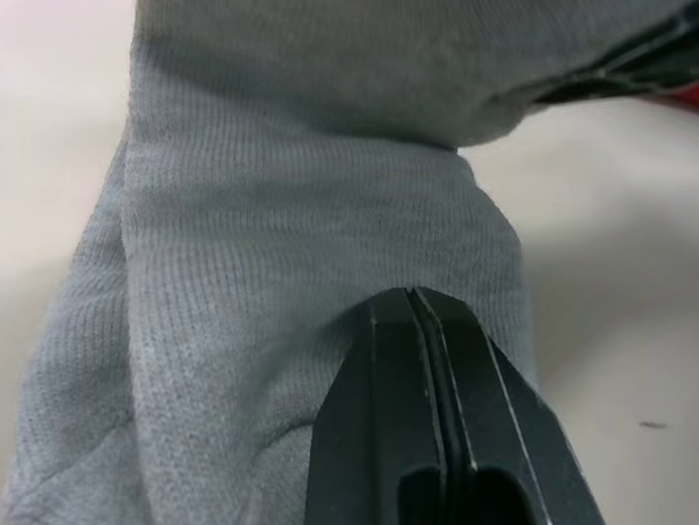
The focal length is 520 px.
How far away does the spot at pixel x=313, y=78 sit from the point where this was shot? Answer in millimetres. 92 millimetres
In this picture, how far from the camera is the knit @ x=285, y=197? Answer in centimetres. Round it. 10 centimetres
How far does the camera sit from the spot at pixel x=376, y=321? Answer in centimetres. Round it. 7 centimetres
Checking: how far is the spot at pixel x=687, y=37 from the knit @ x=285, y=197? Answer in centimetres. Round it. 7 centimetres
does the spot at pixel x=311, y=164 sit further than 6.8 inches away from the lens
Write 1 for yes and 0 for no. 0
